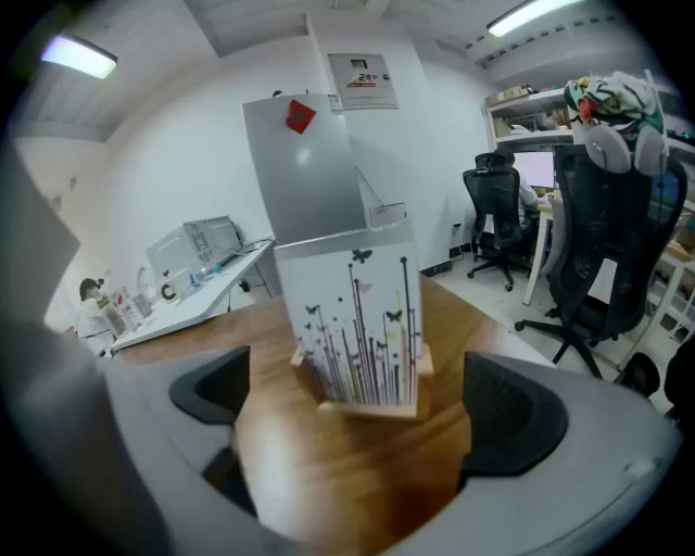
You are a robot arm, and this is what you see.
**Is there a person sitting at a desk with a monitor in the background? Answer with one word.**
Yes

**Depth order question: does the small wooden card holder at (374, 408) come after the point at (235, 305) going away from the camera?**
No

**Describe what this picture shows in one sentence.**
A fisheye view past two gripper fingers shows a white card printed with butterflies standing in a wooden holder on a wooden table, in a white-walled room with office chairs, desks and shelves.

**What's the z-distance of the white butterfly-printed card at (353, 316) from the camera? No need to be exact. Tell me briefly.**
Looks like 9 centimeters.

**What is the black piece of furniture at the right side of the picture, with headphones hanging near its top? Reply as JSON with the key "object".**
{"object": "office chair"}

